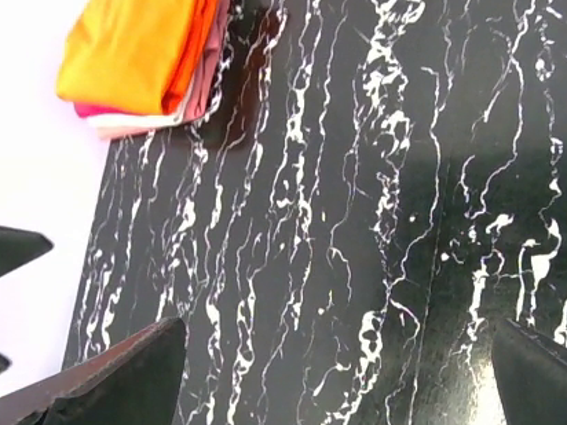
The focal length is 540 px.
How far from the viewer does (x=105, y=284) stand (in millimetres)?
793

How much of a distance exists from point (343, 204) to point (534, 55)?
0.698ft

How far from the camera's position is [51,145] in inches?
34.36

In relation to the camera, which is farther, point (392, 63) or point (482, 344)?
point (392, 63)

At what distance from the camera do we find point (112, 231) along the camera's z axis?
813 millimetres

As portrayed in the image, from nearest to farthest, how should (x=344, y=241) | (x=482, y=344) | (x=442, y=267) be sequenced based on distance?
(x=482, y=344)
(x=442, y=267)
(x=344, y=241)

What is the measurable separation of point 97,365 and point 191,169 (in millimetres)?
615

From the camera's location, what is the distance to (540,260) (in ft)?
1.258

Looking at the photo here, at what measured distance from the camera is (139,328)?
0.708 meters

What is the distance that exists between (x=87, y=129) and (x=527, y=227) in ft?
2.396

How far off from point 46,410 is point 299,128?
528 mm

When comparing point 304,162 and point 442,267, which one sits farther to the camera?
point 304,162

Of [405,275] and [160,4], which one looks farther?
[160,4]

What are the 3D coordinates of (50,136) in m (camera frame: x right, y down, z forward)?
(-0.352, -0.113, 0.871)

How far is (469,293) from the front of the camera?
41.5cm

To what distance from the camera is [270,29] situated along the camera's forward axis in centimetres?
67.8

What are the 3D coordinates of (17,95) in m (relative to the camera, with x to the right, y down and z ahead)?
(-0.383, -0.167, 0.840)

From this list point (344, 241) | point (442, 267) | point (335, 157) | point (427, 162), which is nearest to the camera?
point (442, 267)

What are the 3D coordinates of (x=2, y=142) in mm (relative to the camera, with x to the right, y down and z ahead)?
(-400, -98, 826)

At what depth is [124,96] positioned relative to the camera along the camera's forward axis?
69.1 cm

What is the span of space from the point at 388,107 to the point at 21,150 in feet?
1.908

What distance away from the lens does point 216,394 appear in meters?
0.582

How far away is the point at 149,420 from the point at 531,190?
0.363 metres
